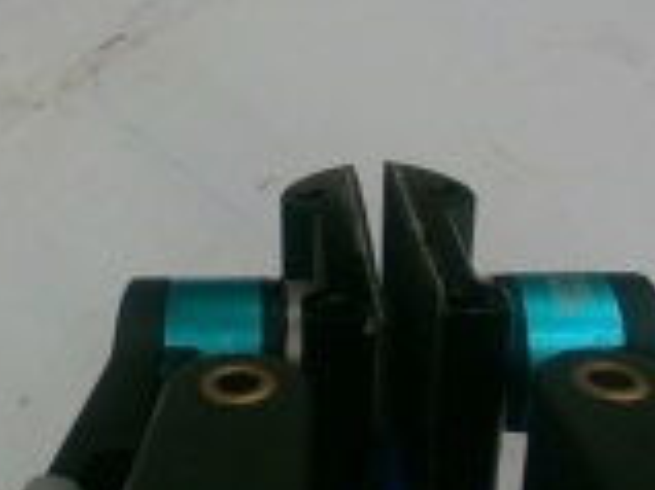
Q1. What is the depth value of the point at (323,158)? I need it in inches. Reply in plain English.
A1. The point at (323,158) has a depth from the camera of 10.2 in.

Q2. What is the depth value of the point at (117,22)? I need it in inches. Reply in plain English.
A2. The point at (117,22) has a depth from the camera of 12.1 in.

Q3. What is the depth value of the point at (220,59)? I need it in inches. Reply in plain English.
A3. The point at (220,59) has a depth from the camera of 11.3 in.

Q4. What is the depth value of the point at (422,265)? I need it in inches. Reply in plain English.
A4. The point at (422,265) has a depth from the camera of 3.8 in.

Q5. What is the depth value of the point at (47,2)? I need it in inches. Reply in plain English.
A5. The point at (47,2) has a depth from the camera of 12.6 in.

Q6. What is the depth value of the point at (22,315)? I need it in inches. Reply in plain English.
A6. The point at (22,315) has a depth from the camera of 9.6 in.

